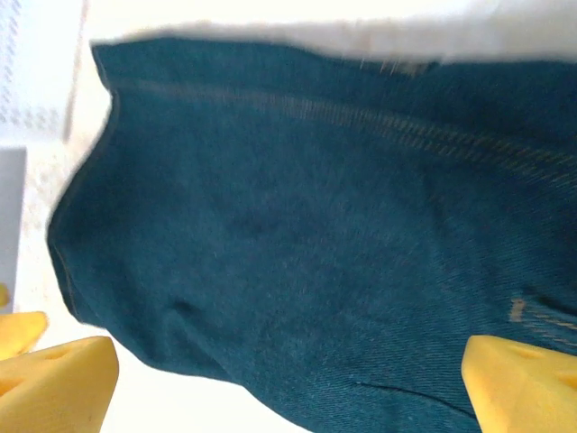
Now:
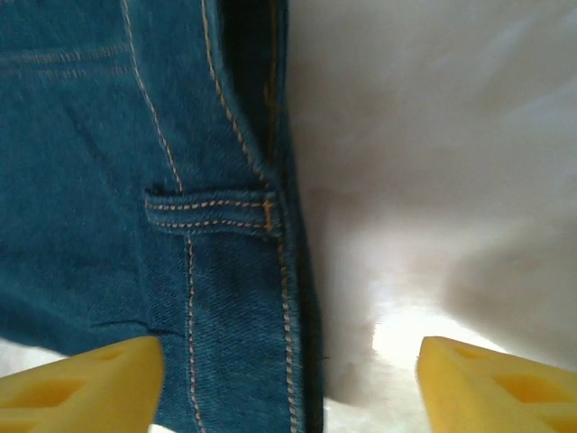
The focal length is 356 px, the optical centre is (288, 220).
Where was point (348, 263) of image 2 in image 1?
out of view
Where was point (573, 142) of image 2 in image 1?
out of view
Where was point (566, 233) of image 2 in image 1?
out of view
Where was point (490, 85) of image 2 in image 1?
out of view
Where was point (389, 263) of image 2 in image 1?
out of view
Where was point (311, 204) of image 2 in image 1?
out of view
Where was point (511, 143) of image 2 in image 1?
out of view
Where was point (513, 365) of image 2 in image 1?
on the gripper
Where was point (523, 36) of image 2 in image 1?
out of view
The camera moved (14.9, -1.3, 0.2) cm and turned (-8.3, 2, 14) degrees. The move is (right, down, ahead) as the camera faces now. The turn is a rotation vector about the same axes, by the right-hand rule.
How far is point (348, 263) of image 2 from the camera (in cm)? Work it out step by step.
Match in image 1: out of view, so can't triangulate
Depth by eye: about 11.9 cm
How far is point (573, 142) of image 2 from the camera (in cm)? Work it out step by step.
Match in image 1: out of view, so can't triangulate
Depth by eye: about 8.1 cm
